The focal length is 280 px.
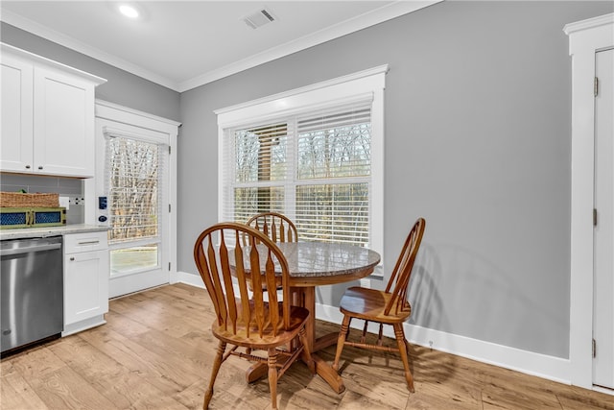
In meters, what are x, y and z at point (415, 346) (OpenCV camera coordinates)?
(0.85, 1.10, 2.21)

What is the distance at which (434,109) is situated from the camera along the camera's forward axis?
219cm

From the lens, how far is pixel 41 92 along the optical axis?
242 cm

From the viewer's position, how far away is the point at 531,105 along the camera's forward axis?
6.12ft

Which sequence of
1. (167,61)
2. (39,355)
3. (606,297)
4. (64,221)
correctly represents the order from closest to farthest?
(606,297)
(39,355)
(64,221)
(167,61)

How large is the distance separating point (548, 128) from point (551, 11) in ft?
2.46

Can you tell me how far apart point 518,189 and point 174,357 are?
269cm

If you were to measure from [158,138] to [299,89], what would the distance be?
2051 millimetres

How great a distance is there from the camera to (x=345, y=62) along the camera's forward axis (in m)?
2.60

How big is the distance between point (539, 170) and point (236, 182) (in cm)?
289

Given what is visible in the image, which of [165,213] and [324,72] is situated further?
[165,213]

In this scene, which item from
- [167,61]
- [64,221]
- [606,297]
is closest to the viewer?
[606,297]

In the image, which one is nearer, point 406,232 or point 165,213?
point 406,232

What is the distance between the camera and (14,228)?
7.68 ft

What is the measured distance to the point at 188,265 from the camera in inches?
150

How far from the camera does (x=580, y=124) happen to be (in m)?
1.72

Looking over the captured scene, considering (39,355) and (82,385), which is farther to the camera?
(39,355)

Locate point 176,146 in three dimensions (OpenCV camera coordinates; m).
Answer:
(-1.81, -0.81, 3.89)

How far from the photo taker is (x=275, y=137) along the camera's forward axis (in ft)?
10.3

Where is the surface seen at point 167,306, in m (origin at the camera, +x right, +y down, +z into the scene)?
(-1.49, 1.08, 3.01)

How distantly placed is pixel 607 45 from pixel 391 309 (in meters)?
2.02

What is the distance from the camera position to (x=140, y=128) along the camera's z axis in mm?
3447

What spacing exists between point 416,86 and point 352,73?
0.59 metres
